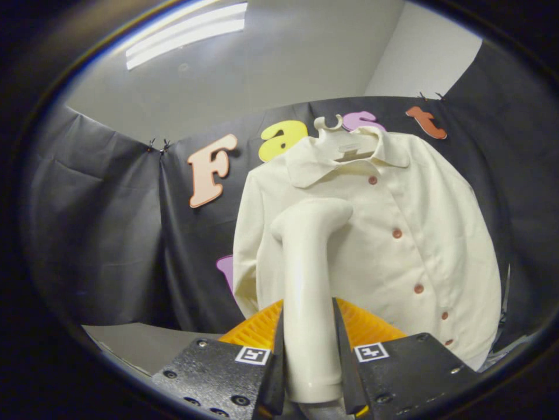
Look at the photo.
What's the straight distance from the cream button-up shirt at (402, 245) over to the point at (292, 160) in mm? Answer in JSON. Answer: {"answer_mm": 242}
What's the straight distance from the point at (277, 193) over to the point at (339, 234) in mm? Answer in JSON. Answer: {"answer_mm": 122}
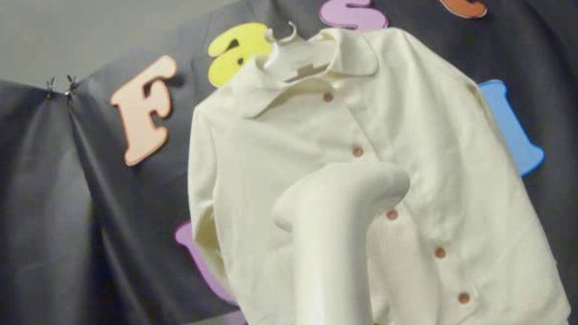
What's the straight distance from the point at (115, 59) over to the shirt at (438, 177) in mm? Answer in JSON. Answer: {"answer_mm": 1197}
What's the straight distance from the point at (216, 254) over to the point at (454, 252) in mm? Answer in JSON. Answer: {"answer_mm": 311}
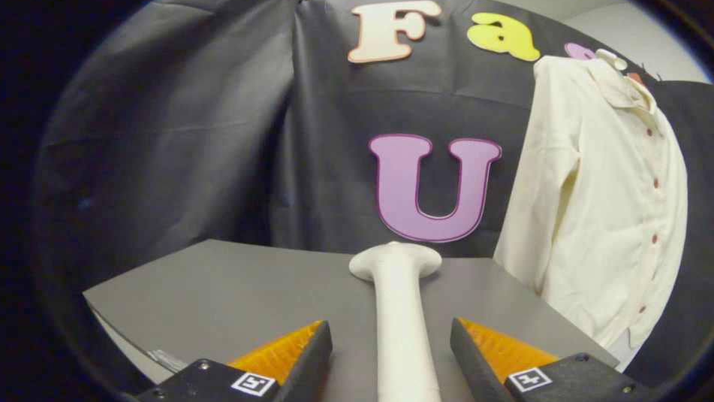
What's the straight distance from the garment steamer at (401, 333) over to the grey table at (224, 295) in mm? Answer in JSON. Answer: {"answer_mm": 190}
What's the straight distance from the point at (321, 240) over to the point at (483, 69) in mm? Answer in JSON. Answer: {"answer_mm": 712}
